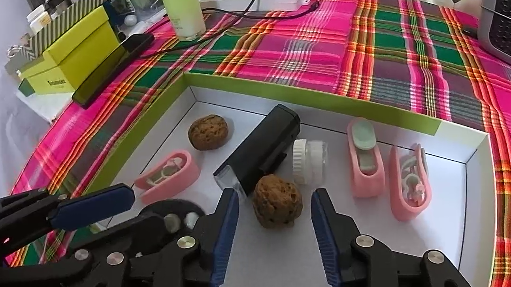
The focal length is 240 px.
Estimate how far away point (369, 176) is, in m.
0.13
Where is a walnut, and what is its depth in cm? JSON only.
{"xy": [277, 201], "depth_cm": 12.1}
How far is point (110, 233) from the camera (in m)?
0.09
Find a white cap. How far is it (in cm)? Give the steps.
Pixel: (310, 160)
Endpoints: (306, 185), (310, 140)
Apparent size = sqrt((310 - 306)^2 + (185 - 140)^2) = 45 px
True size ≈ 2.6 cm
Distance = focal length * true size / apparent size = 240 * 2.6 / 45 = 13.9 cm
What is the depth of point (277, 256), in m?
0.13
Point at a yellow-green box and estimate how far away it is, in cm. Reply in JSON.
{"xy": [73, 51], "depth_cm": 29.8}
